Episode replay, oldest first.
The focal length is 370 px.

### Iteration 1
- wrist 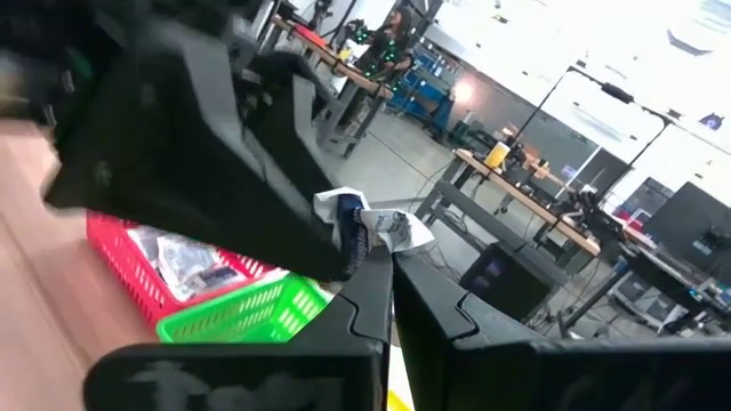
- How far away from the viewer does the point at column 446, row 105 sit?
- 517 cm
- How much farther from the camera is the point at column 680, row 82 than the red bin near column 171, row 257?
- 318 cm
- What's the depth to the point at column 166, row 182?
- 11 cm
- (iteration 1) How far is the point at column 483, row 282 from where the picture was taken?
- 265 cm
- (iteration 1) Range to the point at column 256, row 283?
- 32 cm

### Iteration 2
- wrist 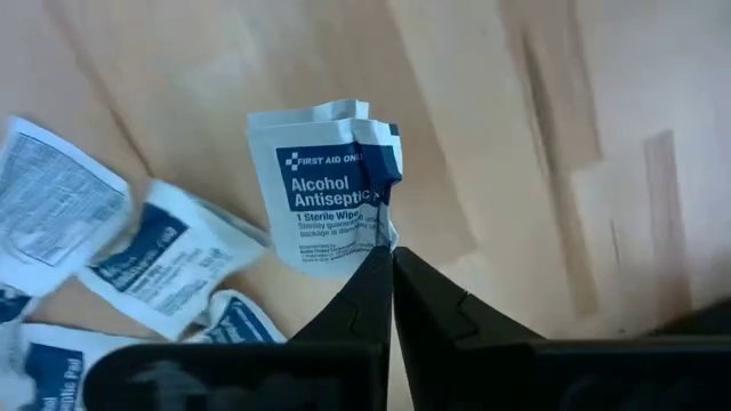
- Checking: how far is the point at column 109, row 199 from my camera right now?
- 12 cm
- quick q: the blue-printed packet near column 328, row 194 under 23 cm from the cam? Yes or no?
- Yes

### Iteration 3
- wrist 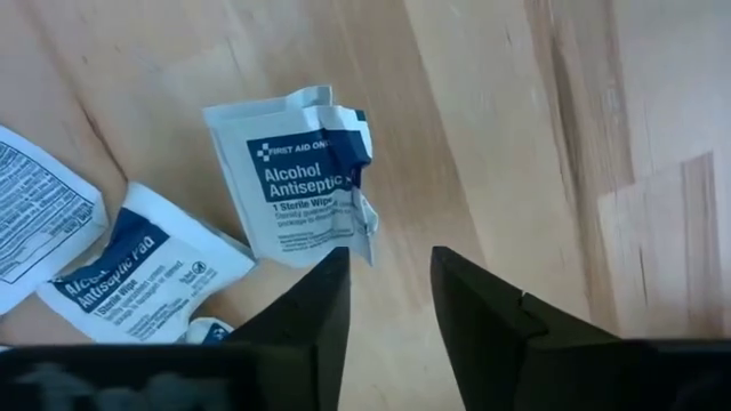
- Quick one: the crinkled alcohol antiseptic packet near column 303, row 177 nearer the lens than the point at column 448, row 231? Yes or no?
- Yes
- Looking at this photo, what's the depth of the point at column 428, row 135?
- 12 cm
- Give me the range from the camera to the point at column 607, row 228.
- 13 cm
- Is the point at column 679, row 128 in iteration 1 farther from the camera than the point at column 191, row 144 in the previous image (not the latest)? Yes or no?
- Yes

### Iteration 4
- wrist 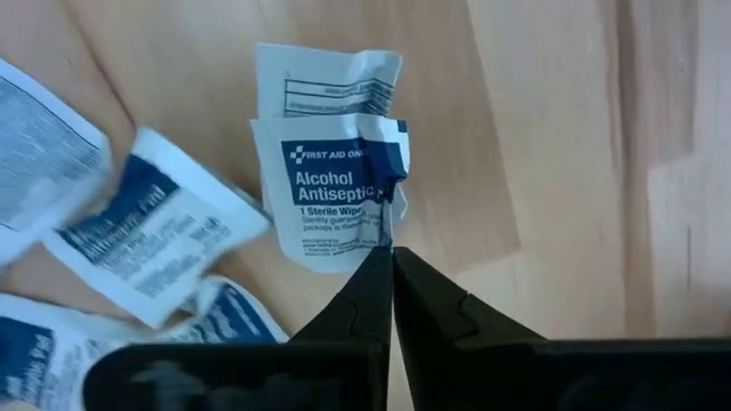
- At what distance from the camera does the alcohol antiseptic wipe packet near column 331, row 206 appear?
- 11 cm

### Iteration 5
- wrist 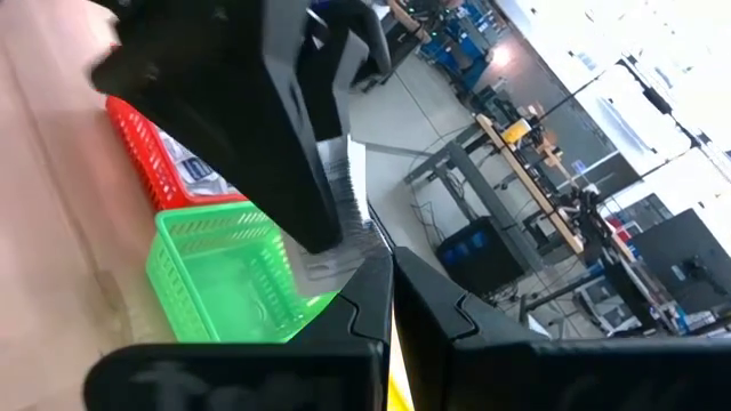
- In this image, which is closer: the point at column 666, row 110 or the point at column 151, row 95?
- The point at column 151, row 95
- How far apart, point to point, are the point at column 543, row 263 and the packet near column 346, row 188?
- 291 cm
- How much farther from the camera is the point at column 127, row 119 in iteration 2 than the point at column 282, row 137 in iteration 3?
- 3 cm
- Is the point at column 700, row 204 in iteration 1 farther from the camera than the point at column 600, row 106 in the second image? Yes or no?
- Yes
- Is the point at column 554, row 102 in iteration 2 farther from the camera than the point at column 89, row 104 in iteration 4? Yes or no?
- Yes
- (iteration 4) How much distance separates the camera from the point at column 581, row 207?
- 12 cm
